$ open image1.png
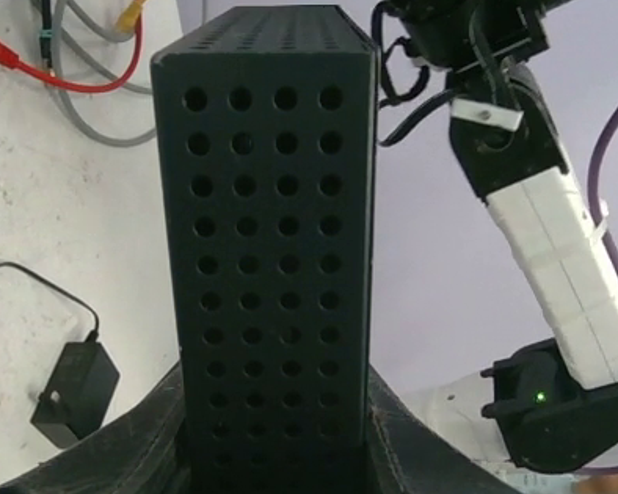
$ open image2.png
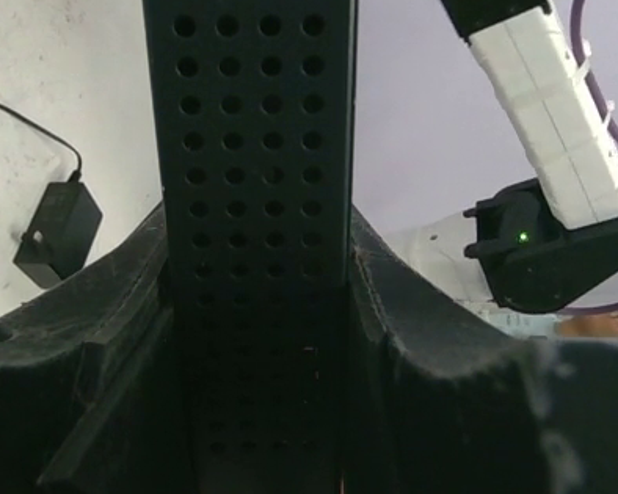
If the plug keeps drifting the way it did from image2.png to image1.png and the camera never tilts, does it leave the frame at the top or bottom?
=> bottom
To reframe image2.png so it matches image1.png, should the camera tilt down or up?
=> up
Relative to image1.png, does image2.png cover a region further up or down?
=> down
